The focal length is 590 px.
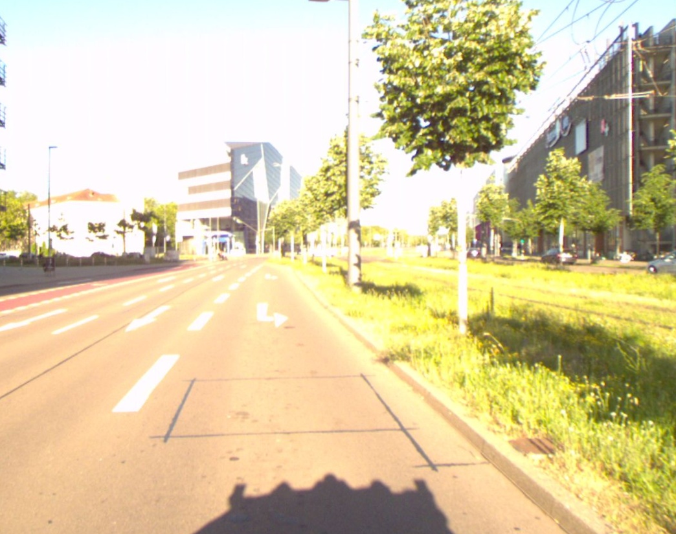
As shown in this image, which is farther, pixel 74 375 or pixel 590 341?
pixel 590 341

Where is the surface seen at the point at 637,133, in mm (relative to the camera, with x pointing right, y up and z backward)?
(29346, 13544, -64787)

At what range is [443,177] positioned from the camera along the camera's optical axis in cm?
950

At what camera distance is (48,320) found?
45.8 feet

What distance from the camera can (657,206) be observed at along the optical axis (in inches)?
1765

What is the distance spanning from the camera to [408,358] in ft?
24.0

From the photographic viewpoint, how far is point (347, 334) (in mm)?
11053

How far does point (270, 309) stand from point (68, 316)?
5.46m

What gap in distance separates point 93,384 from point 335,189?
13.4 metres

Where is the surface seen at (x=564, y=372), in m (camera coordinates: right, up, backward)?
(2.73, -1.31, -7.93)

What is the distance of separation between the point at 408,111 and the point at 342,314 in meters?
5.72

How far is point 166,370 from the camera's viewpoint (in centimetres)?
801

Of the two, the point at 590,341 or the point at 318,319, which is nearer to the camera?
the point at 590,341

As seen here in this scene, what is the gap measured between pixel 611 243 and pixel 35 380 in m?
74.3

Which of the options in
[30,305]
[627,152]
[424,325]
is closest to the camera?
[424,325]

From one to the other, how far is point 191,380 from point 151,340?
3.52 m

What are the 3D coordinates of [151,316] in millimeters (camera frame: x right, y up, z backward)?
(-4926, -1270, -14686)

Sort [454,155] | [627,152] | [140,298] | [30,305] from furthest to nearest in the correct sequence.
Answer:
[627,152], [140,298], [30,305], [454,155]

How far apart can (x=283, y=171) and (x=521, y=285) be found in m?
52.8

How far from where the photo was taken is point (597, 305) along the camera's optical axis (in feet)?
57.4

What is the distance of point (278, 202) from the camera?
65513mm

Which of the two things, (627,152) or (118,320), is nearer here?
(118,320)

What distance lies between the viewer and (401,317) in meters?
12.0
